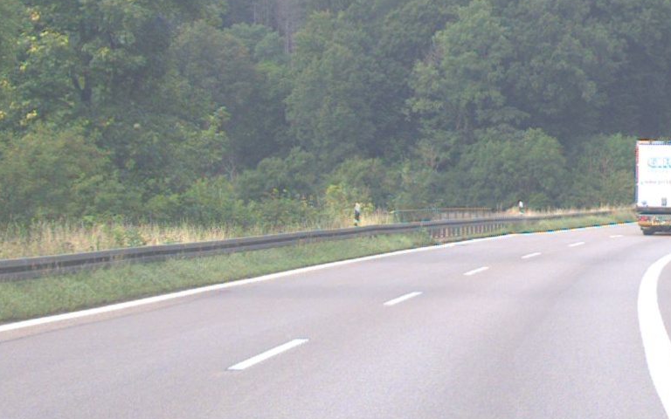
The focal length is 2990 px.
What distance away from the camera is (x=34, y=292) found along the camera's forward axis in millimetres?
38460

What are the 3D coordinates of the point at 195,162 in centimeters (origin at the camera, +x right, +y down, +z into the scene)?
(-341, -114, 7342)

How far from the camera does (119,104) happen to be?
7239 centimetres

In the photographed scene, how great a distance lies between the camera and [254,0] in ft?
253

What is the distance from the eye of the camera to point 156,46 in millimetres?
72552

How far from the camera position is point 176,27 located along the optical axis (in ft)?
244

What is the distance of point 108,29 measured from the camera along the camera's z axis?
7526 centimetres

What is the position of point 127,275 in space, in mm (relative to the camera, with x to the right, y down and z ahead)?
(-3173, 995, 45892)

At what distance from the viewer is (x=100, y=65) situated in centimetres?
7145

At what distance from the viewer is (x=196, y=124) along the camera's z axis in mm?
76934

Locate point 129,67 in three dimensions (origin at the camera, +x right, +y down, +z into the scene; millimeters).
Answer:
(-5330, -3646, 78150)

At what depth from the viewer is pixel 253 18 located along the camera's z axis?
254 ft
